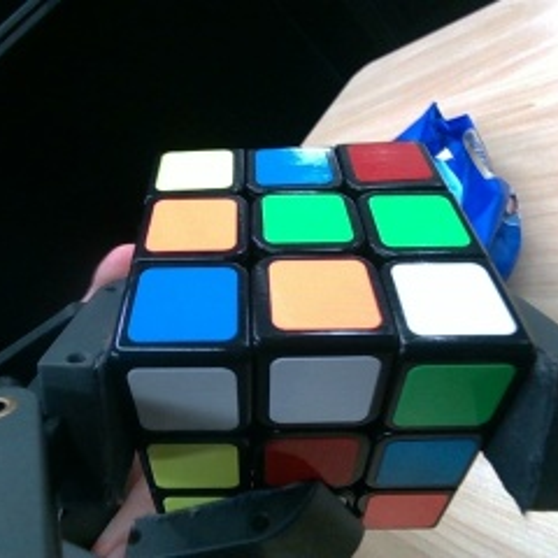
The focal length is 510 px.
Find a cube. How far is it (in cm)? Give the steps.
Pixel: (312, 315)
Edges: (118, 312), (533, 346)
Apparent size = sqrt((533 - 118)^2 + (346 - 312)^2) = 416 px
Physical size: about 5.7 cm
Distance from the camera = focal length * physical size / apparent size = 510 * 5.7 / 416 = 7.0 cm
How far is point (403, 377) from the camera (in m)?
0.070
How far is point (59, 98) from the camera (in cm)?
106.3
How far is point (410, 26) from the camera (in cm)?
133.6
